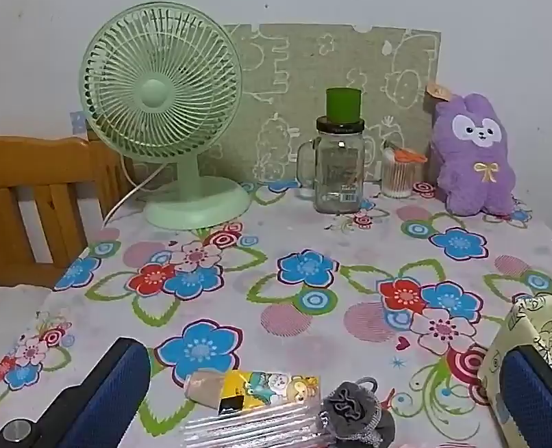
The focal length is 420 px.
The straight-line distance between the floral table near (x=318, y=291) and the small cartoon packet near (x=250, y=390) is 191mm.
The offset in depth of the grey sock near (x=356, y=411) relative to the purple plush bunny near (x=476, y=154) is -354mm.
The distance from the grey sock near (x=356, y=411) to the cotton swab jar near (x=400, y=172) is 490mm.
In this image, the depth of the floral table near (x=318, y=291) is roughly 470mm.
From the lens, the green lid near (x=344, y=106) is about 586mm away.
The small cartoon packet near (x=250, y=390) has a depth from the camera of 299mm.
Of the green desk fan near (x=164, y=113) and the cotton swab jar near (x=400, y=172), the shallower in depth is the green desk fan.
